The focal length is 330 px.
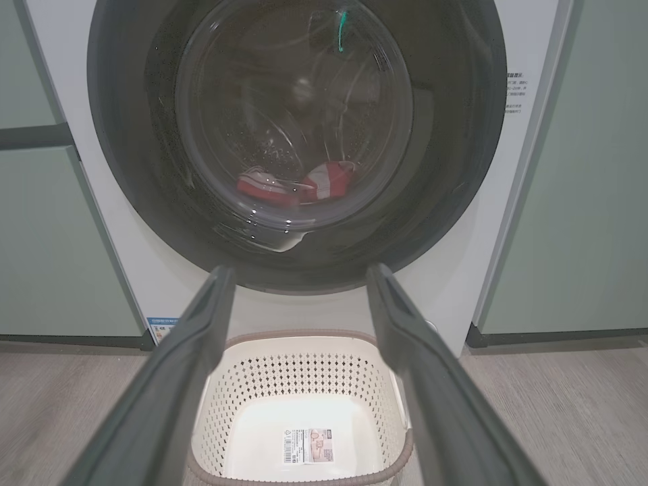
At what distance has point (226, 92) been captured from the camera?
0.464 meters

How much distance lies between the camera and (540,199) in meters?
0.511

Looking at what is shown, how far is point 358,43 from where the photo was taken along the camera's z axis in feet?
1.326

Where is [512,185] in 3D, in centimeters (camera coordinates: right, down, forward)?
(27.6, -8.4, 49.6)

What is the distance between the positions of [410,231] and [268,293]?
0.871ft

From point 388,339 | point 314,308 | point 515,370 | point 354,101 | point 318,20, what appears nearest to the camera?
point 388,339

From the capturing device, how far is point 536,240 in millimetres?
547

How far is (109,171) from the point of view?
46.9 cm

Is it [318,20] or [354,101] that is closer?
[318,20]

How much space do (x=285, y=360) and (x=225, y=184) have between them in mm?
330

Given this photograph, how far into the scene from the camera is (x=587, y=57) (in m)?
0.412

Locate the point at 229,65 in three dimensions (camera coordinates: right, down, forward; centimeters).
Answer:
(-12.4, -23.4, 43.8)

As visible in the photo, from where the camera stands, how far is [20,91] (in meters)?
0.426

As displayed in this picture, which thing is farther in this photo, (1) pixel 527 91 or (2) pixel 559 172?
(2) pixel 559 172

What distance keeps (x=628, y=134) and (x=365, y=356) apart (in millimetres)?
507

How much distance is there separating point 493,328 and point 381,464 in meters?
0.333

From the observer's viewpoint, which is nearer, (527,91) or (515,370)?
(527,91)

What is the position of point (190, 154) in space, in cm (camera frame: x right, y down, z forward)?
(-19.1, -12.7, 47.0)

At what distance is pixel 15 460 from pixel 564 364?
109.3 cm

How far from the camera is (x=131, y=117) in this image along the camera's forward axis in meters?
0.404

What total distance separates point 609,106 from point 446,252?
0.935 ft

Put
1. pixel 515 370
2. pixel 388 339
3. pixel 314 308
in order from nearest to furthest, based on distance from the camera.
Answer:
pixel 388 339, pixel 314 308, pixel 515 370

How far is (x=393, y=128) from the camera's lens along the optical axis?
18.25 inches
